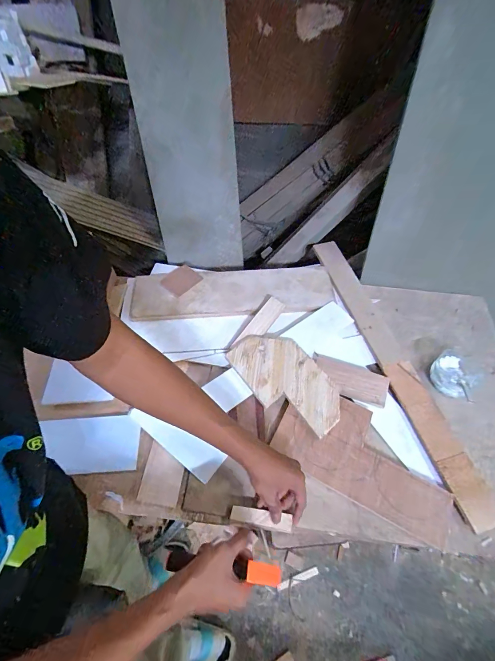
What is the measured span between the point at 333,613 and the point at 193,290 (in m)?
1.18

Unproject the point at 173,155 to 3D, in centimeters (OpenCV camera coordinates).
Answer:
(-18.9, -44.9, 79.9)

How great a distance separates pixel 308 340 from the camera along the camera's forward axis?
0.68 meters

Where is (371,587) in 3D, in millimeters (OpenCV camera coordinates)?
(436, 901, 1089)

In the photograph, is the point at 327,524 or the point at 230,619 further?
the point at 230,619

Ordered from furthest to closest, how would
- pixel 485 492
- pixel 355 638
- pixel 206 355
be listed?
pixel 355 638, pixel 206 355, pixel 485 492

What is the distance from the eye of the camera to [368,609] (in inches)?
41.66

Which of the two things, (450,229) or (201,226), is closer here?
(450,229)

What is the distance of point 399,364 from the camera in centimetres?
64.5

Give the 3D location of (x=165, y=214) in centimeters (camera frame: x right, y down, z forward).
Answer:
(-24.6, -34.6, 92.6)

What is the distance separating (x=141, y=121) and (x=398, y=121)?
1.974 ft

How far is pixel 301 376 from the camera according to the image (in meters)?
0.61

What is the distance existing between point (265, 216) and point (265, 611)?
4.505 feet

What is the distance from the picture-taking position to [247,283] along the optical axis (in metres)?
0.77

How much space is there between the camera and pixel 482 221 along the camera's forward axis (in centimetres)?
72.7

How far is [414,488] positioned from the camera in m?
0.52

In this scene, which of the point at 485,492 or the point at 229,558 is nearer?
the point at 229,558

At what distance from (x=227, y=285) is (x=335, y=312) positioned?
265 millimetres

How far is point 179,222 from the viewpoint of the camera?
0.93m

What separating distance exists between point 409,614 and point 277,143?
1611mm

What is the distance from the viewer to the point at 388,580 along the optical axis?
43.09 inches

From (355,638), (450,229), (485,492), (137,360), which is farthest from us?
(355,638)

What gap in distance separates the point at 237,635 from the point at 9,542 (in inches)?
44.00
